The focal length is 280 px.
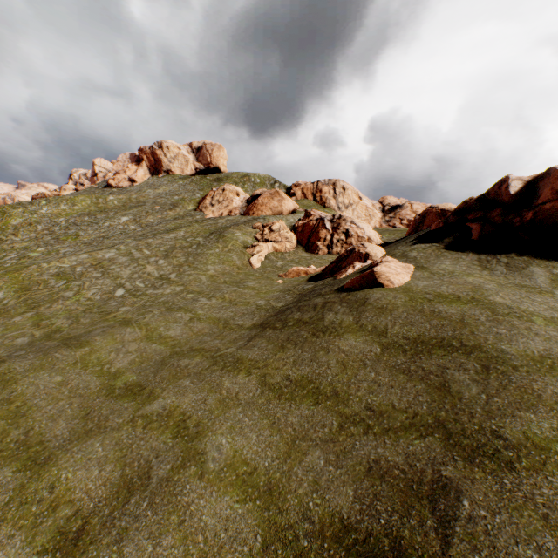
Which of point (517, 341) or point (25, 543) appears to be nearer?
point (25, 543)

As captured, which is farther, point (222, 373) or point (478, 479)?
point (222, 373)

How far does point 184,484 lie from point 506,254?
18.3 metres

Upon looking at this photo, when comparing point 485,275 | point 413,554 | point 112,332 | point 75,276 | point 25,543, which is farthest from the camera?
point 75,276

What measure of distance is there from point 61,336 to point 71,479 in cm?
1186

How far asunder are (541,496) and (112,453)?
10325 mm

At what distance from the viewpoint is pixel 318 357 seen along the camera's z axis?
1080 cm

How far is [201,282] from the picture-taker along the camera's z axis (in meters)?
25.7

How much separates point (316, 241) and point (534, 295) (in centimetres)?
2613

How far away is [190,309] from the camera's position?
19250 millimetres

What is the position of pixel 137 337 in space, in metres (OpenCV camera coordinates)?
(-7.88, 3.27, 15.51)

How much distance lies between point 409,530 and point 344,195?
6797 cm

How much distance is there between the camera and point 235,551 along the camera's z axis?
5.74 meters

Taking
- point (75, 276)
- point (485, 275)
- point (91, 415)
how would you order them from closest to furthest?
1. point (91, 415)
2. point (485, 275)
3. point (75, 276)

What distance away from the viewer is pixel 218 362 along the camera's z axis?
1198 centimetres

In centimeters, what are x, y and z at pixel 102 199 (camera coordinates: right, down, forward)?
(-3848, -1739, 6081)

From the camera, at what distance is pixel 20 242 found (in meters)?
42.4

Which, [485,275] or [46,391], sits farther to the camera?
[485,275]

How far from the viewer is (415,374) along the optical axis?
902 centimetres

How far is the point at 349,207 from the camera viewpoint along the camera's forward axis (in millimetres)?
65938

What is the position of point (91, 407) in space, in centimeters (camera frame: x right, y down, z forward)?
(-696, 476, 1034)

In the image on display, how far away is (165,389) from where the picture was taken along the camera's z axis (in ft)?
35.3

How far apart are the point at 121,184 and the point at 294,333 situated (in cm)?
8576
